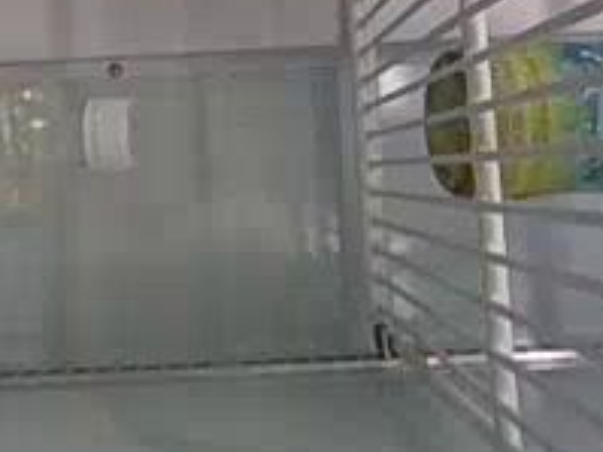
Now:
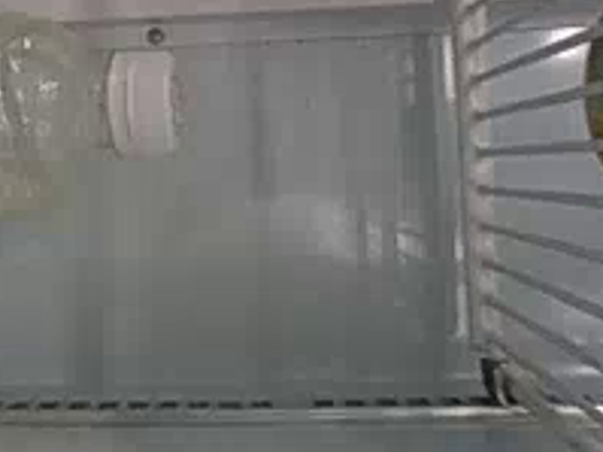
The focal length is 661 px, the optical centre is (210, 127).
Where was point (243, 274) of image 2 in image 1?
[190, 263]
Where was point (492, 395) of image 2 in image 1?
[380, 352]
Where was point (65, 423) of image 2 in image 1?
[47, 386]
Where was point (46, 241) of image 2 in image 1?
[28, 240]
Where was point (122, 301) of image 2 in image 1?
[92, 288]
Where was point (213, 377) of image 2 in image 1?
[166, 347]
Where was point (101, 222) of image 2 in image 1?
[73, 224]
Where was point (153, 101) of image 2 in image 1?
[115, 134]
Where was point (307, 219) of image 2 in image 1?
[241, 218]
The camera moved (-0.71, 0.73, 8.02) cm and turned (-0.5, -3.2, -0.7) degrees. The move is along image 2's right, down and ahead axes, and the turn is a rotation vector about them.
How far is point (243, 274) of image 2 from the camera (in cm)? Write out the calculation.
In image 1: (190, 263)
Lens distortion: small
Corrected for the turn = (190, 263) rotated by (0.5, 3.2, 0.7) degrees = (225, 257)
Disparity in x = 225 - 243 = -18 px
Pixels from centre = 225 - 210 = 15 px
Depth = (focal length * move right - pixels from centre * move ahead) / disparity = (661 * (-0.71) - 15 * 8.02) / (-18) = (-469.31 - 120.3) / (-18) = -589.61 / (-18) = 32.8 cm
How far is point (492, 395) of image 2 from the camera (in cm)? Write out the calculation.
In image 1: (380, 352)
Lens distortion: small
Corrected for the turn = (380, 352) rotated by (0.5, 3.2, 0.7) degrees = (417, 351)
Disparity in x = 417 - 492 = -75 px
Pixels from centre = 417 - 210 = 207 px
Depth = (focal length * move right - pixels from centre * move ahead) / disparity = (661 * (-0.71) - 207 * 8.02) / (-75) = (-469.31 - 1660.14) / (-75) = -2129.45 / (-75) = 28.4 cm
